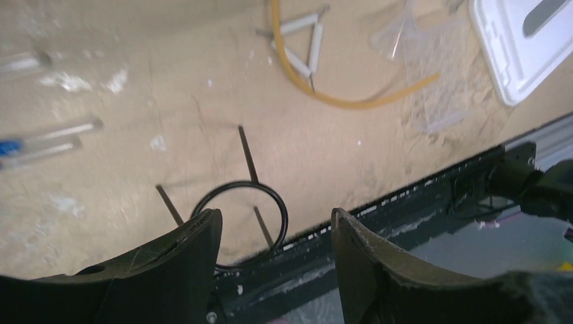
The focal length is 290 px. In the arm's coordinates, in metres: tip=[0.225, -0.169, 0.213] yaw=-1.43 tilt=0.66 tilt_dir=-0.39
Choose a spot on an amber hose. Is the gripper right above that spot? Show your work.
Amber hose: pixel (363, 104)
Where the gripper would land: (217, 140)
Error right in the picture: about 0.192 m
Error up in the picture: about 0.037 m
Picture right, in the arm's axes = (cos(yaw), sin(yaw)) = (cos(-1.43), sin(-1.43)) = (0.140, -0.990)
Picture up, in the arm's axes = (-sin(yaw), cos(yaw)) = (0.990, 0.140)
Move = error right * picture right + error up * picture up = 0.192 * (0.140, -0.990) + 0.037 * (0.990, 0.140) = (0.064, -0.185) m
Goal = tip + move = (0.225, -0.169) + (0.064, -0.185) = (0.289, -0.354) m
Distance to move = sqrt(0.064^2 + (-0.185)^2) = 0.196 m
Lined up (within 0.02 m)? 0.196 >= 0.02, so no
